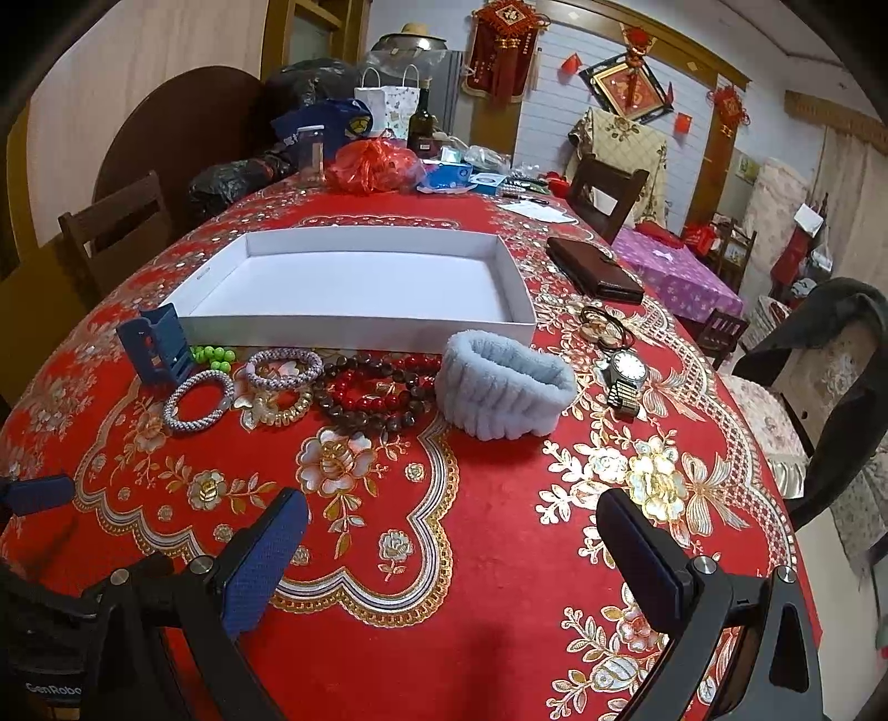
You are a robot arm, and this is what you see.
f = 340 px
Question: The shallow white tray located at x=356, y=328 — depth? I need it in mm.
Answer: About 236 mm

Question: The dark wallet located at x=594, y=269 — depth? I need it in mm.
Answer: About 385 mm

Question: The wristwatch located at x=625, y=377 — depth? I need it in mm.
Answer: About 245 mm

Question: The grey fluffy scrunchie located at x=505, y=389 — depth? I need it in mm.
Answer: About 178 mm

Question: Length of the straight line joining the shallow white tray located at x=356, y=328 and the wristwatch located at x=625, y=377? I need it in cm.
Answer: About 20.9 cm

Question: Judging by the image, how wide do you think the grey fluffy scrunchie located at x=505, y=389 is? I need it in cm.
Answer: About 7.3 cm

